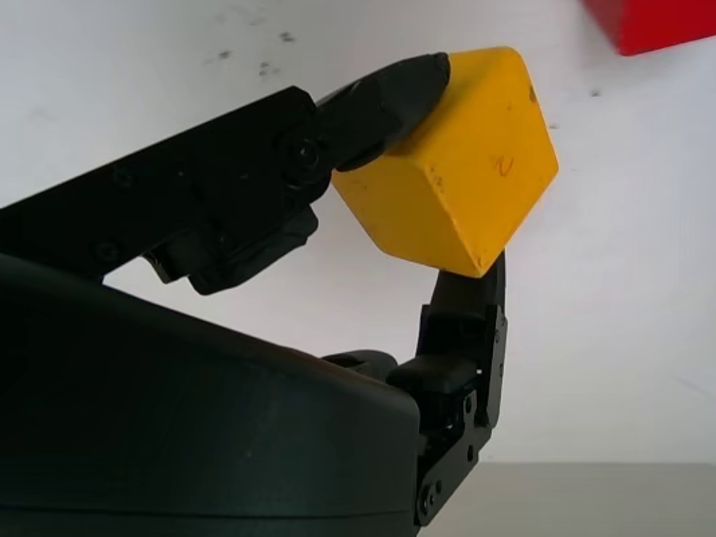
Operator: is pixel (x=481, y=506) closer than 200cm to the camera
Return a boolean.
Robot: true
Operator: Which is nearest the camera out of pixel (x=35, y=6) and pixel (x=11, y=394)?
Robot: pixel (x=11, y=394)
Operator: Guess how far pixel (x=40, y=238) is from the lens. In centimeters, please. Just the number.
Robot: 6.8
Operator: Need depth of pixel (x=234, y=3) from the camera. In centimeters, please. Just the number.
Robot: 22.1
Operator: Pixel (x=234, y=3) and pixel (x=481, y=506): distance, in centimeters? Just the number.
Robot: 87.2
